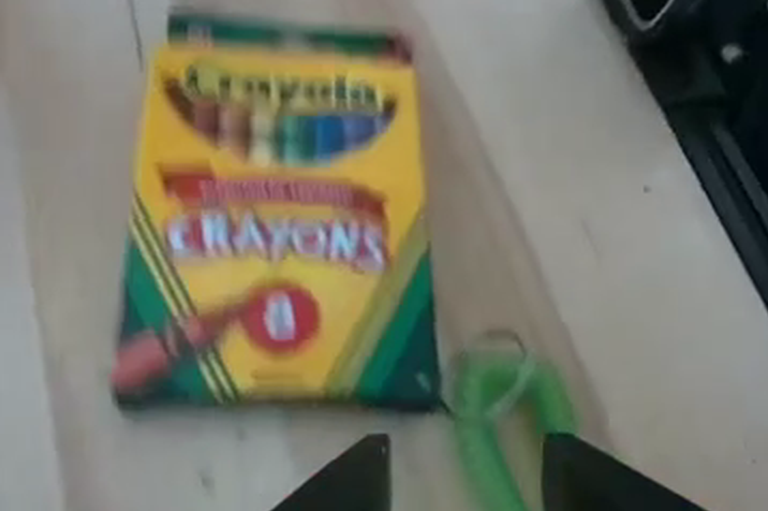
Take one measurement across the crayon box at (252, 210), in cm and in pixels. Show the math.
Actual size ≈ 6.9 cm
Endpoints: (132, 209), (424, 213)
Size in pixels = √((424 - 132)² + (213 - 209)²) = 292 px
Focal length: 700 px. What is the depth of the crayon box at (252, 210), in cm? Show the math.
Depth = focal length × actual size / size in pixels = 700 × 6.9 / 292 = 16.5 cm
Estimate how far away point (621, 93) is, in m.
0.22
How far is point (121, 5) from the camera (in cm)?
19.2
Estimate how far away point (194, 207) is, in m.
0.16
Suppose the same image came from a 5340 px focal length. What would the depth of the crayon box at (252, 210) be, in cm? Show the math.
Depth = focal length × actual size / size in pixels = 5340 × 6.9 / 292 = 126.2 cm
